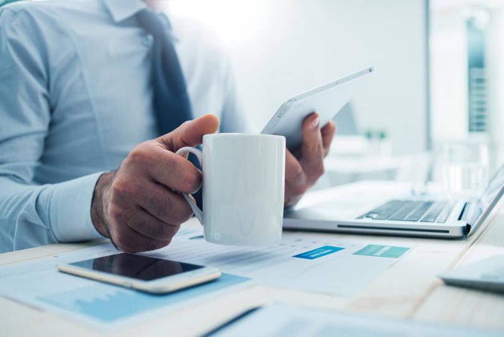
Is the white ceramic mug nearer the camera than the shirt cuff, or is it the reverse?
the white ceramic mug

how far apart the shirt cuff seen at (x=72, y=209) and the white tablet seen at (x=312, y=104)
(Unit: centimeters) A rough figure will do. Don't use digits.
twenty-eight centimetres

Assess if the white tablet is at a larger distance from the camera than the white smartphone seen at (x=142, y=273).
yep

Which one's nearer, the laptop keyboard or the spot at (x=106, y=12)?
the laptop keyboard

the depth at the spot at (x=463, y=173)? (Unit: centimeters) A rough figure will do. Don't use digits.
one hundred centimetres

